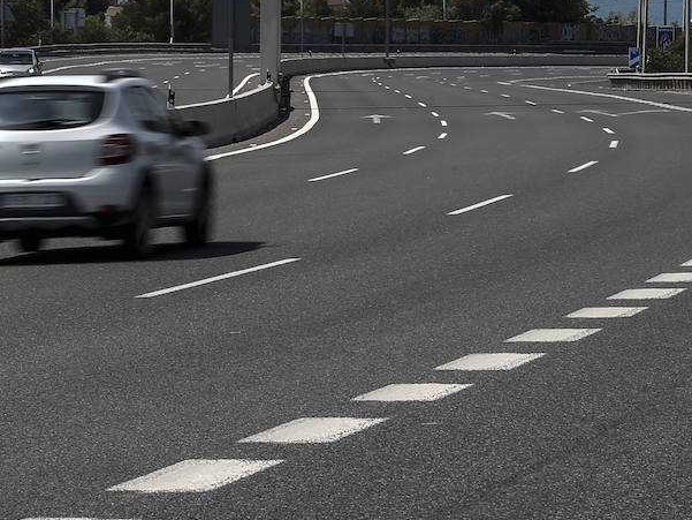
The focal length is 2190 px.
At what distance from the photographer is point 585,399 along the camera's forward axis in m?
10.8

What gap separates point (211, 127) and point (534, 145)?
5941 mm

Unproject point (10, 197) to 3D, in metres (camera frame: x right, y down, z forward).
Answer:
(-2.86, -0.53, 18.62)

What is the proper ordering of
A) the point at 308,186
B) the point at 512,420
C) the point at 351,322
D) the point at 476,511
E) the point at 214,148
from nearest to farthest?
the point at 476,511, the point at 512,420, the point at 351,322, the point at 308,186, the point at 214,148

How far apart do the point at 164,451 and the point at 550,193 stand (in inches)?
735

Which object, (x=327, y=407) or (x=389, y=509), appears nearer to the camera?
(x=389, y=509)

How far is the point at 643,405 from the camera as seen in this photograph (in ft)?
34.6

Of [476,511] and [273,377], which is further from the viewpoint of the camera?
[273,377]

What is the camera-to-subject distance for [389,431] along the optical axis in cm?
972

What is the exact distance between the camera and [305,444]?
30.7ft

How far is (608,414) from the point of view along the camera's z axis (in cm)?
1026

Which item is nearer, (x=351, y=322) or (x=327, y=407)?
(x=327, y=407)

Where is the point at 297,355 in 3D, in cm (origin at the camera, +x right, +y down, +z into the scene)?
(-27, 54, 1246)

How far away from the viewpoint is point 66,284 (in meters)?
16.9

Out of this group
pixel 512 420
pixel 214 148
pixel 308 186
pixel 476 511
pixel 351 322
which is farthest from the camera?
pixel 214 148

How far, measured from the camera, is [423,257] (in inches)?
740

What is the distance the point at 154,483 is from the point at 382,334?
5.15m

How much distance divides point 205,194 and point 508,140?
74.0ft

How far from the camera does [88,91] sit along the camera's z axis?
1936 centimetres

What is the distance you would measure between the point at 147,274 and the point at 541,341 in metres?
5.45

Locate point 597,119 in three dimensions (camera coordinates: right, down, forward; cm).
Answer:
(602, -338, 5329)

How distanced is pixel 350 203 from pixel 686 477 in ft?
56.6

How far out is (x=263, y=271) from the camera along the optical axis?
58.2 ft
